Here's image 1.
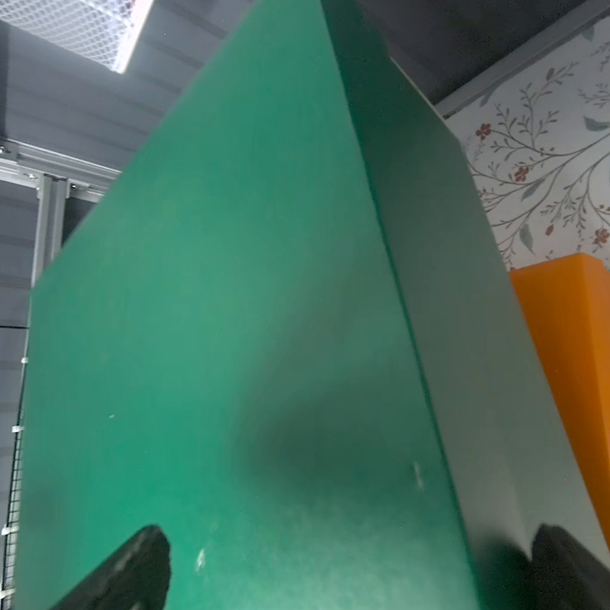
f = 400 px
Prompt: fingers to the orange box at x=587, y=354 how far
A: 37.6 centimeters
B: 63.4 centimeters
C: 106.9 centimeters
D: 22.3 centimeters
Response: D

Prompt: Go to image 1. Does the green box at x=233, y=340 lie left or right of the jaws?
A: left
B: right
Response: A

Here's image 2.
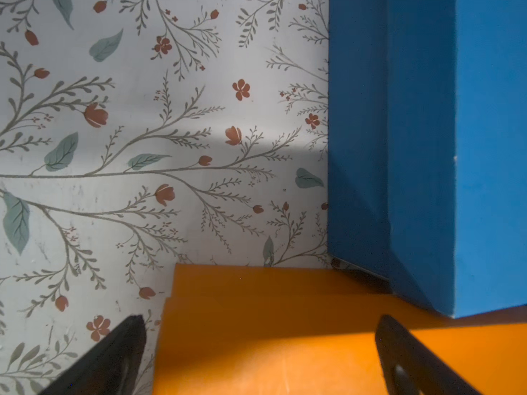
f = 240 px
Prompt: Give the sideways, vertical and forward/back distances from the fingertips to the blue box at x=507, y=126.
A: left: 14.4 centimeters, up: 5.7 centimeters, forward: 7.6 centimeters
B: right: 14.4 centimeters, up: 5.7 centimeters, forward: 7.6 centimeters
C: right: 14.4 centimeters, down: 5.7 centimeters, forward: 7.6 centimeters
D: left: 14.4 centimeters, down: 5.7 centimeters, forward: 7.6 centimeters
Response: B

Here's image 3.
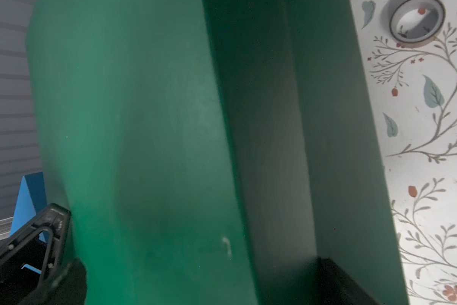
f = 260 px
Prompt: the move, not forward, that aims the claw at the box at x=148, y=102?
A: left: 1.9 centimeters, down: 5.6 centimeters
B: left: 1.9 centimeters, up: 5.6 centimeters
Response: B

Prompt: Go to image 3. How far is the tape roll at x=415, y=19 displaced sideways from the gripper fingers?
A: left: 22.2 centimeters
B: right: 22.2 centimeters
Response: B

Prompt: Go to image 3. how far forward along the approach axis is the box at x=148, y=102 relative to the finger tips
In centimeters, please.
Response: 2.1 centimeters

